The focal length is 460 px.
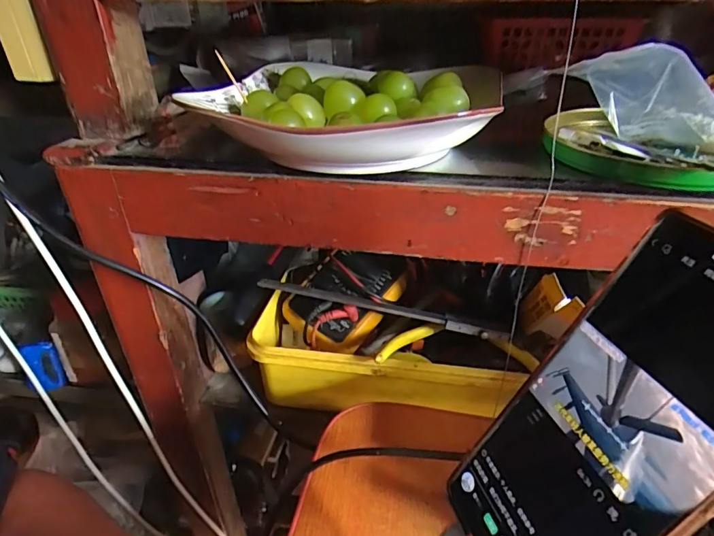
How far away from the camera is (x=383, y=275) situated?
1.480 feet

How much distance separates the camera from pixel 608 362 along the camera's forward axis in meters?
0.180

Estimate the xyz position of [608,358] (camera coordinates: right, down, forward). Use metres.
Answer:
(0.099, 0.036, 0.181)

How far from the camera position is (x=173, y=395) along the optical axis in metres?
0.407

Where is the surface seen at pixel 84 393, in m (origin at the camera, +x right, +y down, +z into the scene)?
(-0.356, 0.164, 0.597)

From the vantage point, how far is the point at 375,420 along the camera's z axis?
338 mm

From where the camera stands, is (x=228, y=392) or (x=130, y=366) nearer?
(x=130, y=366)

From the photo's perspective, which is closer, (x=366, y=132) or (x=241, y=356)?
(x=366, y=132)

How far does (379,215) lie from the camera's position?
0.279m

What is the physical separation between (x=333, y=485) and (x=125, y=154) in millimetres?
257

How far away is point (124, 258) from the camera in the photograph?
0.332 meters

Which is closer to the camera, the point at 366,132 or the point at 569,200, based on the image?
the point at 366,132

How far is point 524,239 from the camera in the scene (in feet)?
0.889

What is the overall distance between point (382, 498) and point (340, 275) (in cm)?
22.4

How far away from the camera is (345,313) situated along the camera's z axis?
16.39 inches

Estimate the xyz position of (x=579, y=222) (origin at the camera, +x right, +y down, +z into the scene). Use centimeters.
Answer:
(12.7, -2.6, 26.2)

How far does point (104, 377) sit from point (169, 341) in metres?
0.275

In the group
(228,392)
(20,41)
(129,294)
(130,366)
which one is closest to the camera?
(20,41)

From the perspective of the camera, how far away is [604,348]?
7.17 inches

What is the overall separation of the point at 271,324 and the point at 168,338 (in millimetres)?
105

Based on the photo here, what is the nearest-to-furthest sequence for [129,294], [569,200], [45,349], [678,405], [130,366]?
[678,405] → [569,200] → [129,294] → [130,366] → [45,349]

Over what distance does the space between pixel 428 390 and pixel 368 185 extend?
19.6 centimetres

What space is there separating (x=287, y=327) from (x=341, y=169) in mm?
251
